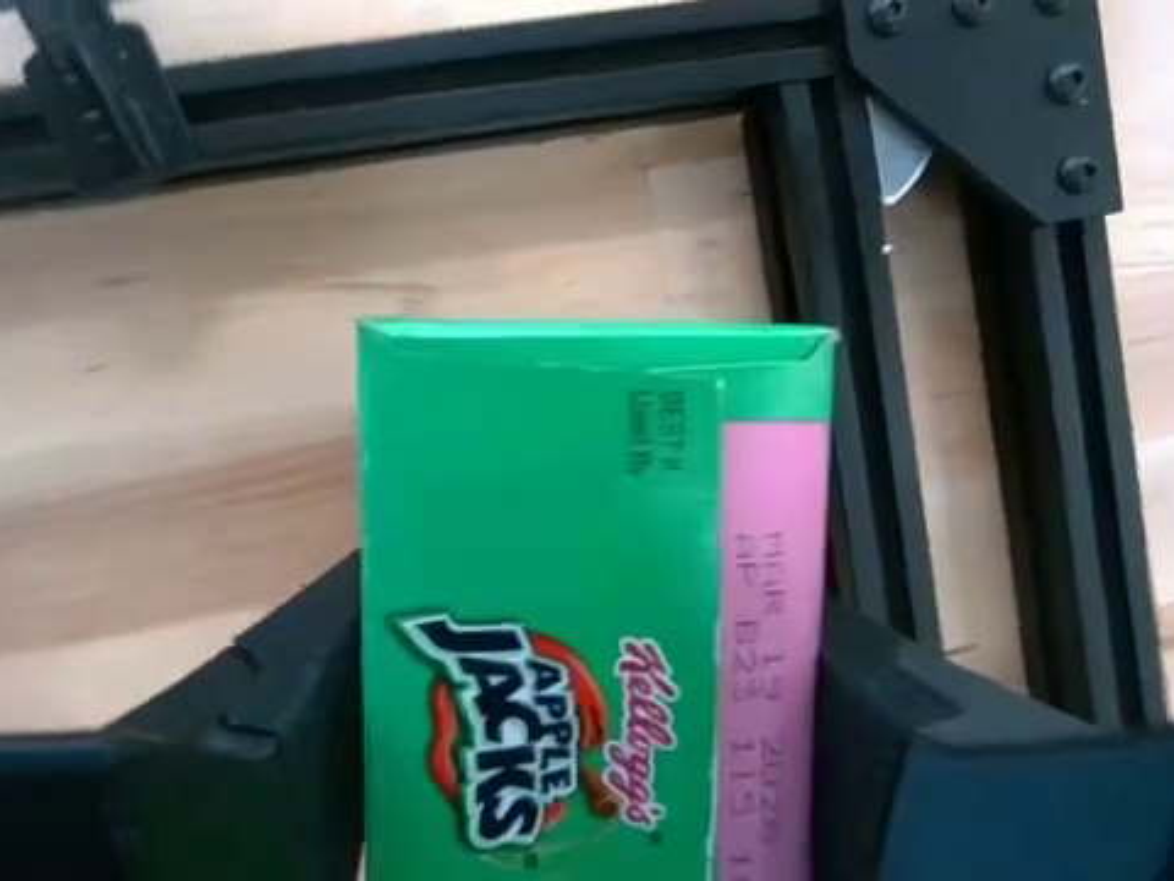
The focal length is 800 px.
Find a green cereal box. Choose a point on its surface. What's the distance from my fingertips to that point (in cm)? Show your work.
Where the fingertips would meet: pixel (550, 577), depth: about 10.9 cm
Green cereal box: pixel (590, 639), depth: about 6.9 cm
Forward = object depth - fingertip depth = 6.9 - 10.9 = -4.0 cm
Right of the fingertips: about 0.0 cm
Down from the fingertips: about -0.1 cm
Total distance = sqrt(forward^2 + right^2 + down^2) = sqrt((-4.0)^2 + 0.0^2 + (-0.1)^2) = 4.0 cm
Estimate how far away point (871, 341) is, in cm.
17.6
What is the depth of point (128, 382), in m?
0.177
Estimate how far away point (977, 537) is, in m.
0.195
